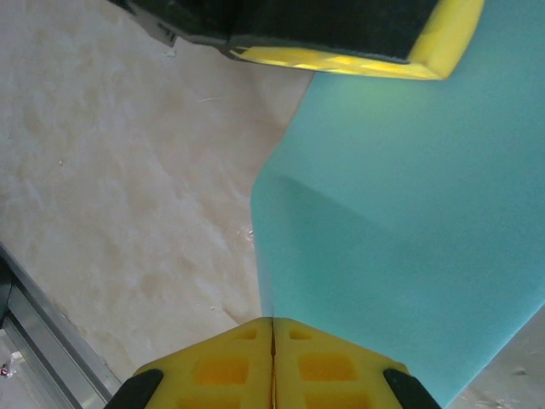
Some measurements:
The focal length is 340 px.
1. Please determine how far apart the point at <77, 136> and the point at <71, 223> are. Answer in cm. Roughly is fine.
Somewhere around 5 centimeters.
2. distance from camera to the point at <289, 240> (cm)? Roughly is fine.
Roughly 13 centimeters.
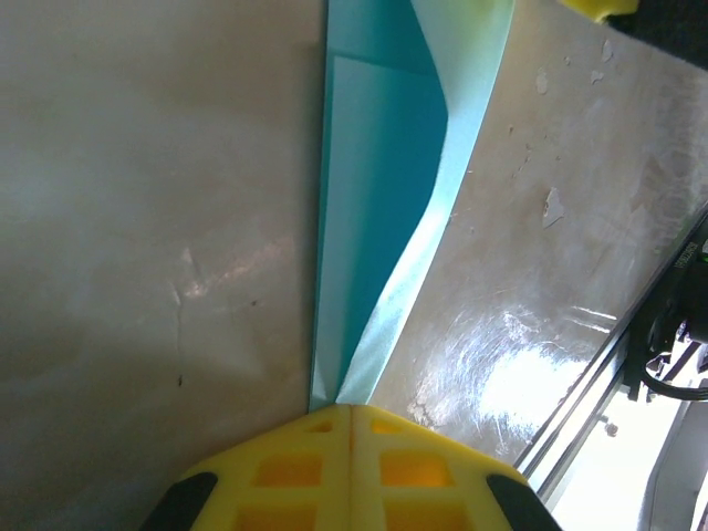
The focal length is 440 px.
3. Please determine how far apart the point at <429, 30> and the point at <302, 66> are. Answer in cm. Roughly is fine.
Somewhere around 3 centimeters.
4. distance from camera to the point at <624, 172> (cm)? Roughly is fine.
Roughly 19 centimeters.
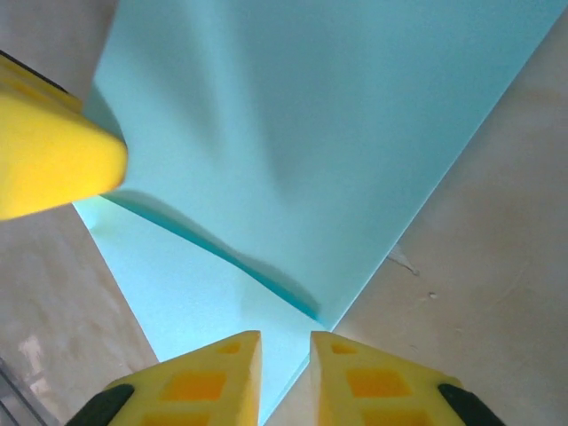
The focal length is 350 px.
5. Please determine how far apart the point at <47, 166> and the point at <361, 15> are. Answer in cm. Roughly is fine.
Somewhere around 9 centimeters.
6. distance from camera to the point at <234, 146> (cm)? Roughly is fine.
Roughly 11 centimeters.
